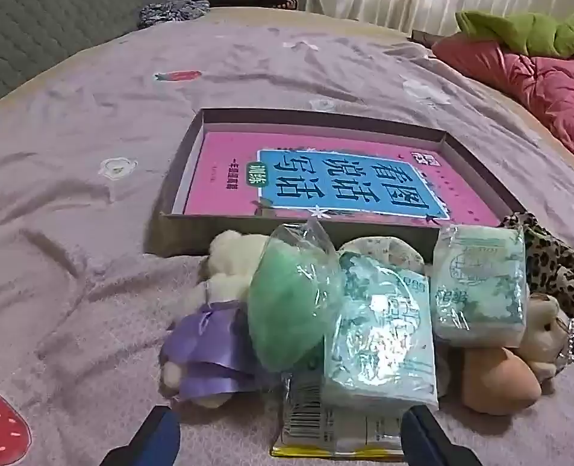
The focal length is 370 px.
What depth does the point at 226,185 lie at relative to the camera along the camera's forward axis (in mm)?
319

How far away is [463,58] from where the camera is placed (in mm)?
984

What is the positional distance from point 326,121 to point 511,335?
331mm

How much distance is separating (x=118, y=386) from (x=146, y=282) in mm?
70

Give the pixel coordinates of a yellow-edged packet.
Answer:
(335, 434)

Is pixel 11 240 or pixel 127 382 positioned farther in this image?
pixel 11 240

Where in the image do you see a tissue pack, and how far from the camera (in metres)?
(378,341), 0.159 metres

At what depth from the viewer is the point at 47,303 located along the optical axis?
0.654ft

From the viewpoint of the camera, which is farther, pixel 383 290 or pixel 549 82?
pixel 549 82

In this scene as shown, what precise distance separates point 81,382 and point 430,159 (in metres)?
0.420

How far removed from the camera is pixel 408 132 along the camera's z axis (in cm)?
43.9

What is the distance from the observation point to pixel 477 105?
0.653 m

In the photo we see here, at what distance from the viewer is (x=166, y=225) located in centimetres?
22.7

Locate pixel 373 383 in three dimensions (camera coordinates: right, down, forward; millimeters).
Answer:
(37, 63, 145)

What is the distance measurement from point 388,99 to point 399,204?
0.305m

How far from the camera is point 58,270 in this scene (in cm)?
21.7

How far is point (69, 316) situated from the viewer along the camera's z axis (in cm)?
19.4

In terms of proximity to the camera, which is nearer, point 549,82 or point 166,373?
point 166,373

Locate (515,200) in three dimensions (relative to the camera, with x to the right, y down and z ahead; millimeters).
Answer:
(218, -43, 309)
